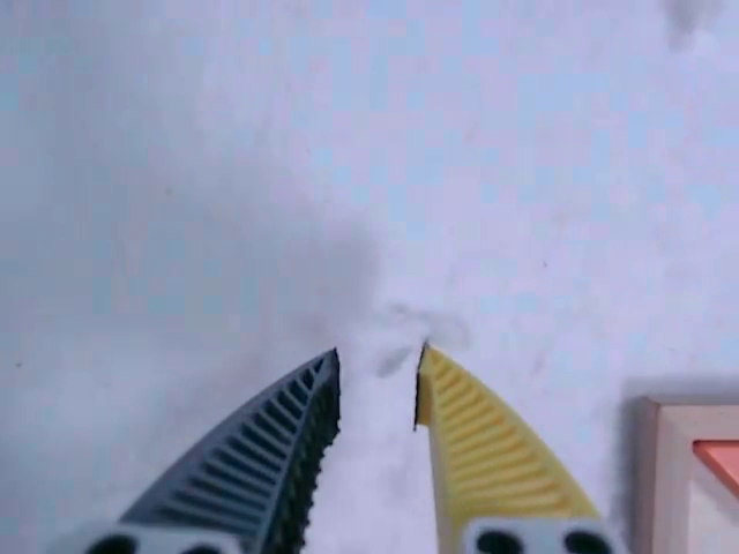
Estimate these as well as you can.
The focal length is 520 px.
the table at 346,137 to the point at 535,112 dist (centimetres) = 5.2
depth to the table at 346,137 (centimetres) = 14.2
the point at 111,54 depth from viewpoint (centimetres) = 13.9
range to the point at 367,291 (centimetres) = 14.4
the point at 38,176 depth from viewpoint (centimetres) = 14.1
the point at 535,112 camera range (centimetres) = 14.2
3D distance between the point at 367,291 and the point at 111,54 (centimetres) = 9.3
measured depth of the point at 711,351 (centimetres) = 14.7
